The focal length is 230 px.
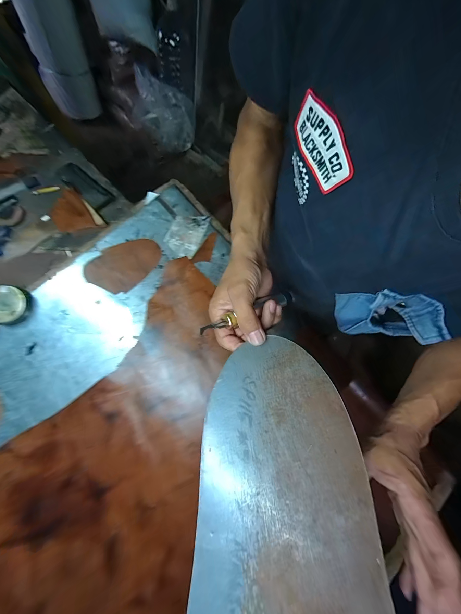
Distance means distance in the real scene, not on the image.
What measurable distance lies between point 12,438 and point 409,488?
0.592m

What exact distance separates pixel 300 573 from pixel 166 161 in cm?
181.6

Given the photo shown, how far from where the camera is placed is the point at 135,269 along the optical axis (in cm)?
49.2

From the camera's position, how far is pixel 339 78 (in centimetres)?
17.5

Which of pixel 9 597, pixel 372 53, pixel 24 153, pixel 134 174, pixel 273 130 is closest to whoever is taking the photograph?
pixel 372 53

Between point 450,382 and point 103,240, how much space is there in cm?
63.6

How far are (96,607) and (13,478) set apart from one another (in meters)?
0.245

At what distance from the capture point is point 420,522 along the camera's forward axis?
0.196m

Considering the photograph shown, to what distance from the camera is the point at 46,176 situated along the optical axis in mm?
563

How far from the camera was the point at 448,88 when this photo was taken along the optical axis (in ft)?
0.421

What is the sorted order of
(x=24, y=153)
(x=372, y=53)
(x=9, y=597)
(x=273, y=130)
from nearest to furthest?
(x=372, y=53), (x=273, y=130), (x=9, y=597), (x=24, y=153)

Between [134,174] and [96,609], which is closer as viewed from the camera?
[96,609]

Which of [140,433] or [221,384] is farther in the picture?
[140,433]

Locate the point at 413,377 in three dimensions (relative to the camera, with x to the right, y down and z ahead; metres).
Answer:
(0.250, 0.097, 0.314)

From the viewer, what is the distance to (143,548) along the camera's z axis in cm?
38.7

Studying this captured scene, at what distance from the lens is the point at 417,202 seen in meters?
0.165

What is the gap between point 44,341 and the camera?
457mm

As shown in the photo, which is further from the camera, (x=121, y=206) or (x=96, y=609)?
(x=121, y=206)

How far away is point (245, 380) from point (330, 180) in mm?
215

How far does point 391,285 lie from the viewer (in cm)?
22.1

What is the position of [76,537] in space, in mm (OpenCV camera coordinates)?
(-260, 389, 387)

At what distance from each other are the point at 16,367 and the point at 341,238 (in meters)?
0.601

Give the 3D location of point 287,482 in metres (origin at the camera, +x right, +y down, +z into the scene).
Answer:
(0.052, 0.158, 0.206)
